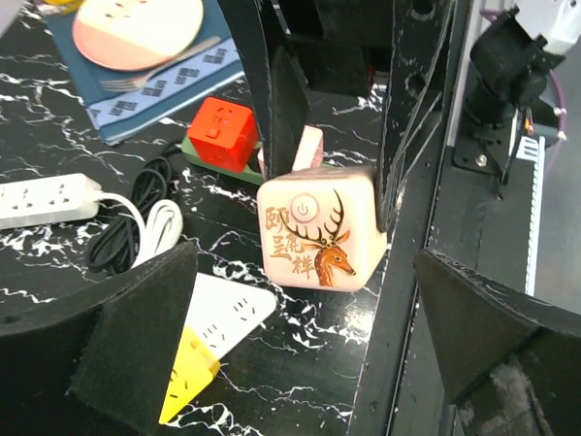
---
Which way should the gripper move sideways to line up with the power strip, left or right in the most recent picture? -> left
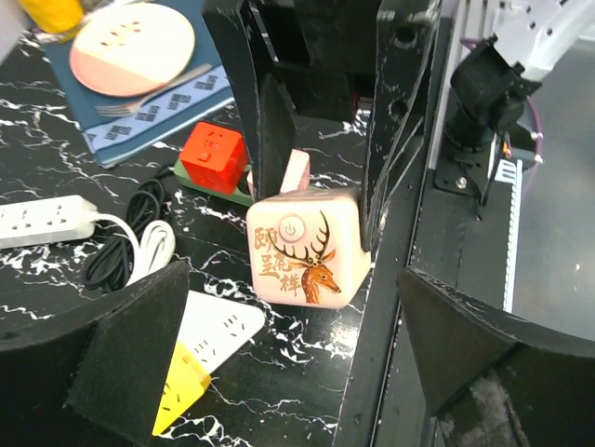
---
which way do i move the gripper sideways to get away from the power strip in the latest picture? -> right
